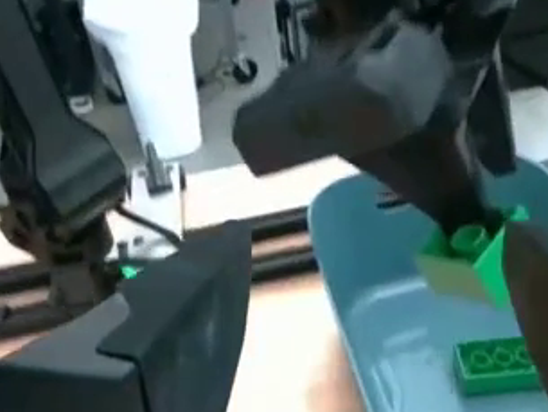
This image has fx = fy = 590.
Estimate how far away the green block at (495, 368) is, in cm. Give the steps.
Real span ≈ 3.6 cm
Opposite edges: (493, 341), (498, 393)
Apparent span = √((498 - 493)² + (393 - 341)²) = 52 px
Distance = focal length × real span / apparent span = 590 × 3.6 / 52 = 40.8 cm
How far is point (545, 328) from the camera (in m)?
0.09
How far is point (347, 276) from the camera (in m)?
0.47
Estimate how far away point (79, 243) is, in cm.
46.1
